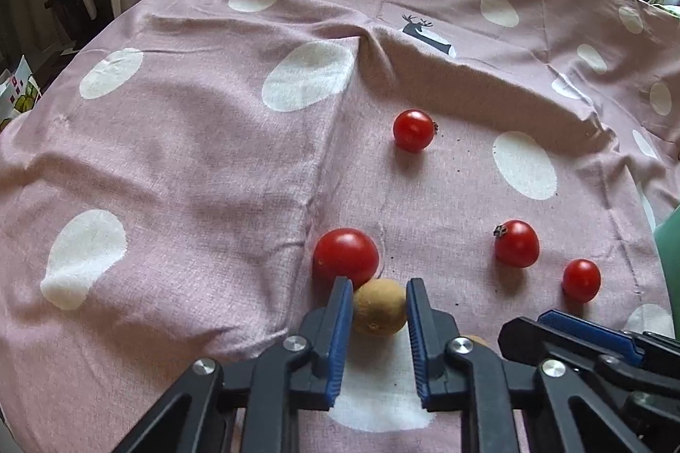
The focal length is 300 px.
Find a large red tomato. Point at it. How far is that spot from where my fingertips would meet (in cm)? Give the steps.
Where the fingertips would meet: at (384, 290), depth ≈ 13.1 cm
Large red tomato: at (346, 250), depth ≈ 12.6 cm
Forward = object depth − fingertip depth = 12.6 − 13.1 = -0.5 cm
Right of the fingertips ≈ -1.6 cm
Down from the fingertips ≈ -1.8 cm
Total distance = √(forward² + right² + down²) = √((-0.5)² + (-1.6)² + (-1.8)²) = 2.5 cm
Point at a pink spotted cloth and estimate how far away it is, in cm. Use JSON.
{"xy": [168, 190], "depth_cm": 13.6}
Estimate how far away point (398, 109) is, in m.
0.21
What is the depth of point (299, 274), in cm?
11.3
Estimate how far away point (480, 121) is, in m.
0.23
